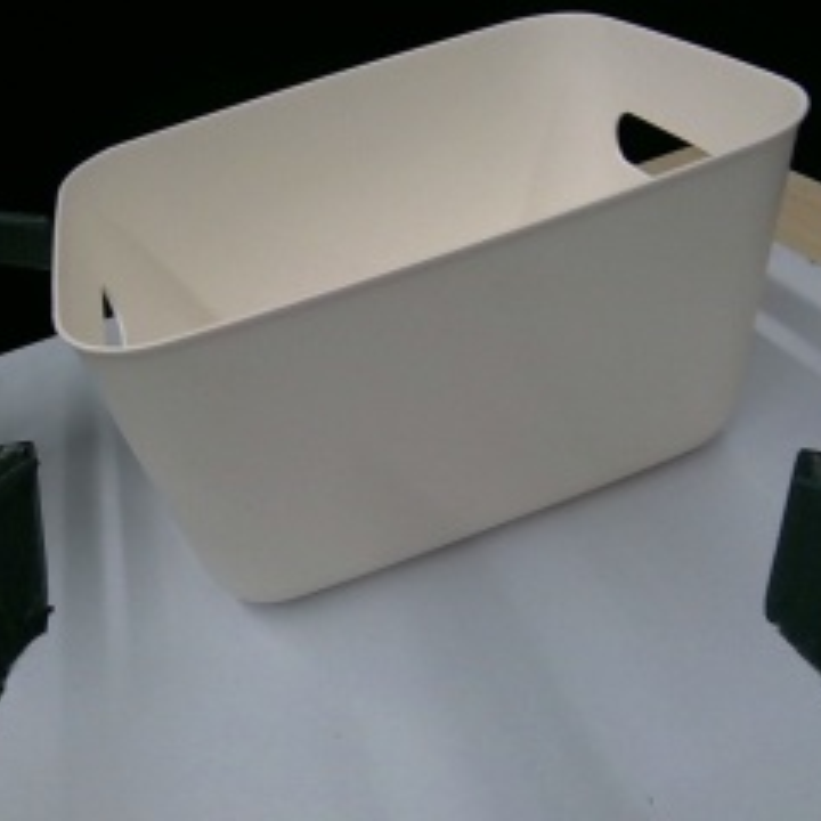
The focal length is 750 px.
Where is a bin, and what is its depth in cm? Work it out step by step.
Pixel: (429, 309)
Edges: (107, 405), (786, 179)
Span in pixels = √((786 - 107)² + (405 - 179)²) = 716 px
Real span ≈ 22.9 cm
Distance from the camera = focal length · real span / span in pixels = 750 · 22.9 / 716 = 24.0 cm
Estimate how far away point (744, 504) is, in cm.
30.3
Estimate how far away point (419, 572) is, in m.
0.314
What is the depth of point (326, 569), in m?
0.297
